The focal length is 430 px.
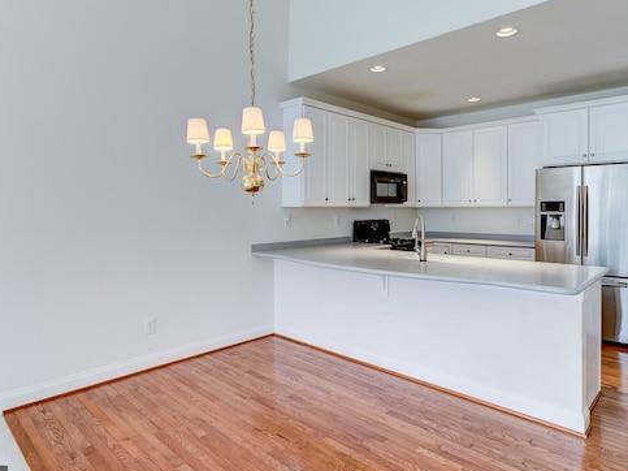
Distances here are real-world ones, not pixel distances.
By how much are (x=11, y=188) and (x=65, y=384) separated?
4.65ft

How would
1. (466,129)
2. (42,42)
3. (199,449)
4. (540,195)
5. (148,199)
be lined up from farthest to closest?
(466,129)
(540,195)
(148,199)
(42,42)
(199,449)

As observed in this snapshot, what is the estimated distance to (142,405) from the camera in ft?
9.85

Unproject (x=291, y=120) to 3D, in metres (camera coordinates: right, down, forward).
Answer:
(-0.22, -1.16, 4.33)

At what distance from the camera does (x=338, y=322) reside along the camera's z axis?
3.91 metres

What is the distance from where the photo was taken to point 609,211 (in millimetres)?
3924

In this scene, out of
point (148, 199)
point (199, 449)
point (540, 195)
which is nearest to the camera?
point (199, 449)

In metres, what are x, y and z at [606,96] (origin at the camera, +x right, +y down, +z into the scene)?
(3.19, -1.51, 4.51)

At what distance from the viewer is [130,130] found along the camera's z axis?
3417 mm

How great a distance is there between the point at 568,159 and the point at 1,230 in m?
4.98

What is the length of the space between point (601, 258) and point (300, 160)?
119 inches

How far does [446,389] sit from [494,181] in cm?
302

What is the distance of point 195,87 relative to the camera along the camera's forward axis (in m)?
3.77

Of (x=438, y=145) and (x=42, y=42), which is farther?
(x=438, y=145)

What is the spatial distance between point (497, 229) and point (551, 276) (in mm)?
3099

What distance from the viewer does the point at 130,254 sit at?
11.4ft

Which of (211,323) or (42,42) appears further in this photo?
(211,323)

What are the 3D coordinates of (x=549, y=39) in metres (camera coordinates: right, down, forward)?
(1.81, -1.51, 3.19)

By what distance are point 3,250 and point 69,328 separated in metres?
0.70

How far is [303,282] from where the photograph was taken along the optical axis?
14.0 ft

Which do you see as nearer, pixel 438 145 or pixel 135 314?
pixel 135 314

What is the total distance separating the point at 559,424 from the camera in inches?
99.4

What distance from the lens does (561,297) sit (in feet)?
8.21
